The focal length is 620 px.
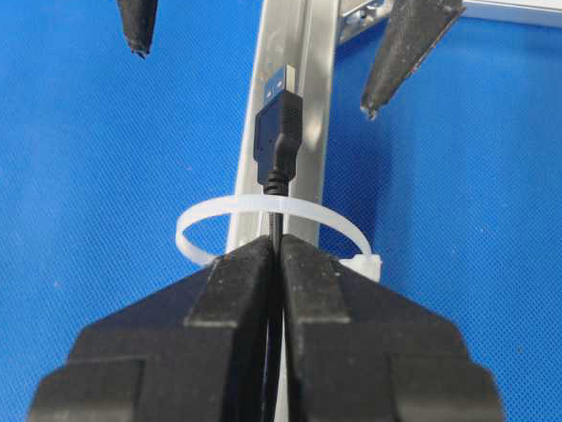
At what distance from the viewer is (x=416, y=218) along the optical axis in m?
0.238

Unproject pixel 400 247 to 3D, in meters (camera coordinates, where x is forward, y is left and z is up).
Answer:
(0.233, -0.045, -0.014)

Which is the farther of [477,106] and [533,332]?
[477,106]

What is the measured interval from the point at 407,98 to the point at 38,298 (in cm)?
16.5

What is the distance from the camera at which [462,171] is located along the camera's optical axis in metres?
0.248

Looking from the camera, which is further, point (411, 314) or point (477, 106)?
point (477, 106)

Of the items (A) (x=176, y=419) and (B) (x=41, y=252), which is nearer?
(A) (x=176, y=419)

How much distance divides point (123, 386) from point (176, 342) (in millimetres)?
13

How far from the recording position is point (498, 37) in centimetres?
27.7

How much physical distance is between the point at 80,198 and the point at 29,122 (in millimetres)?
42

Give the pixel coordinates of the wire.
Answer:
(277, 139)

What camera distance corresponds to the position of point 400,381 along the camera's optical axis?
7.9cm

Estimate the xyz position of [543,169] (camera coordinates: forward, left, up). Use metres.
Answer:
(0.250, -0.106, 0.017)

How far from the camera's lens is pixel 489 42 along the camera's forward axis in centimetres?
27.6

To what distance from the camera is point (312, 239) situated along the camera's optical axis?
195 millimetres

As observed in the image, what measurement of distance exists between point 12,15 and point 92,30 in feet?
0.118

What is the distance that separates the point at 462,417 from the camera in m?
0.077

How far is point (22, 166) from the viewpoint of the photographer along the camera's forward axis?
24.1 centimetres
